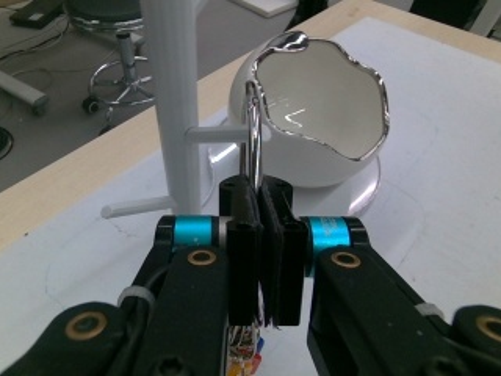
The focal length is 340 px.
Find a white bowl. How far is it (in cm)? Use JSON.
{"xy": [321, 96], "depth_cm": 31.6}
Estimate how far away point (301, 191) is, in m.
0.305
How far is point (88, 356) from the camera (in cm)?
5.0
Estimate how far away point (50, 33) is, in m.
1.789
